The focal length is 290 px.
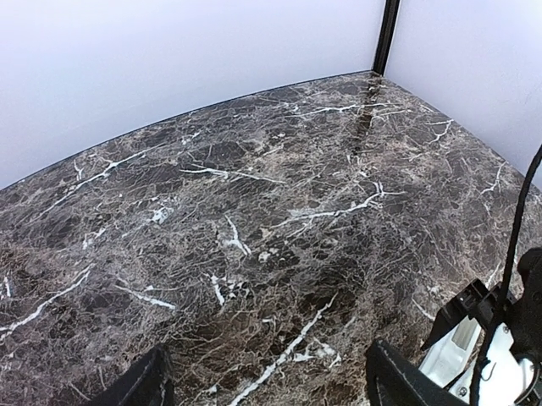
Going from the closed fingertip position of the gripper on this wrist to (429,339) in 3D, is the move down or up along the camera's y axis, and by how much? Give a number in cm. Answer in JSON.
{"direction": "down", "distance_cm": 7.2}

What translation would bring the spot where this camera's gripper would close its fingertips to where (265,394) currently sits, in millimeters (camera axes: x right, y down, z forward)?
(-1, 132, 151)

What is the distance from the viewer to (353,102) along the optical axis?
62.2cm

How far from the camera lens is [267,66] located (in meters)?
0.632

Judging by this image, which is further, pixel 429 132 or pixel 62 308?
pixel 429 132

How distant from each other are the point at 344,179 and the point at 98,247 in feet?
1.241

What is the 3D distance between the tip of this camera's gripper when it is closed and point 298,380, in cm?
20.4

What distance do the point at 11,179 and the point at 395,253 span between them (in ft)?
2.366

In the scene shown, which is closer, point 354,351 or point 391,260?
point 354,351

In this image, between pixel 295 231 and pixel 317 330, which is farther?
pixel 295 231

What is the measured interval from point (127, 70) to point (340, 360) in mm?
578

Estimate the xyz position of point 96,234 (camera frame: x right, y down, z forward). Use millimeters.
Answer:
(-237, 43, 366)

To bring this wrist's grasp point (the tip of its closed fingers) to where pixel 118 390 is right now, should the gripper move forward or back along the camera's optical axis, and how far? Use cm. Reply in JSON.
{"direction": "back", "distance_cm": 3.3}

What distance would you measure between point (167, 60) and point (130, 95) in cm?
10.0

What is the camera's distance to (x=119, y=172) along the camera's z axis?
0.450 meters

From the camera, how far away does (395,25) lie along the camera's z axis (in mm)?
710

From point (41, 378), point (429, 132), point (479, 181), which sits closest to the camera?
point (41, 378)

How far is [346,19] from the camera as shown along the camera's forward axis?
0.649 meters

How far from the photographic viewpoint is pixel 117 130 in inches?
21.22

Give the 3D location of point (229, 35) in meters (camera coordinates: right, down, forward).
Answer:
(-0.071, -0.354, 0.535)

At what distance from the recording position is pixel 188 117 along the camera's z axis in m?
0.564

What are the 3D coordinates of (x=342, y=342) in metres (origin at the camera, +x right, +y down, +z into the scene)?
(0.084, 0.148, 0.280)

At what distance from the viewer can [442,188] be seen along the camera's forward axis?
1.444 ft

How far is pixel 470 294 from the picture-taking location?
198 millimetres

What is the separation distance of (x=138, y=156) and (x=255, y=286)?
1.049ft

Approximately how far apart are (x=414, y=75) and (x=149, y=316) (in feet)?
2.943

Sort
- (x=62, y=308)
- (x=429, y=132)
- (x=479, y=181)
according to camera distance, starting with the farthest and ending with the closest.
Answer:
1. (x=429, y=132)
2. (x=479, y=181)
3. (x=62, y=308)
